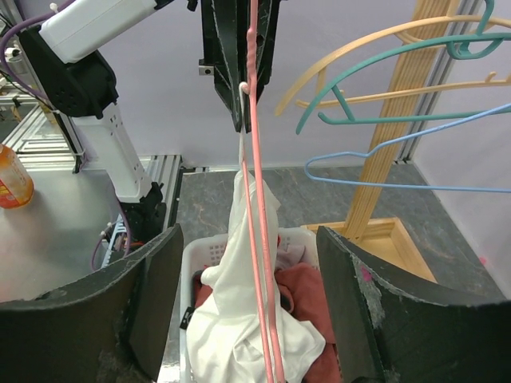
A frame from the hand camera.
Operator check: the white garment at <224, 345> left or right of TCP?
Left
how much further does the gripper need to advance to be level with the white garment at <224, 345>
41 millimetres
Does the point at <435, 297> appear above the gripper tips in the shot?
No
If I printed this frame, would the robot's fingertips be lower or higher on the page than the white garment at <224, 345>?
Higher
